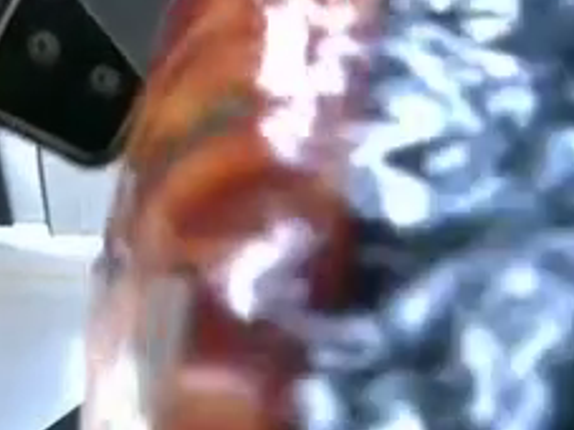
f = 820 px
* **the surface at (29, 216) depth from viewpoint:** 4.0 m
* **depth to the surface at (21, 289):** 3.9 m
* **closer to viewer the surface at (115, 132) vs the surface at (34, 355):** the surface at (115, 132)
* **Euclidean distance the surface at (115, 132) to the surface at (34, 355):** 3.9 m
* **dist the surface at (21, 289) to the surface at (29, 216):** 0.4 m
* **viewer distance to the surface at (54, 239):** 4.0 m
* **camera-to-surface at (11, 183) distance:** 3.9 m
* **real distance the surface at (11, 183) to the surface at (54, 239):** 0.4 m
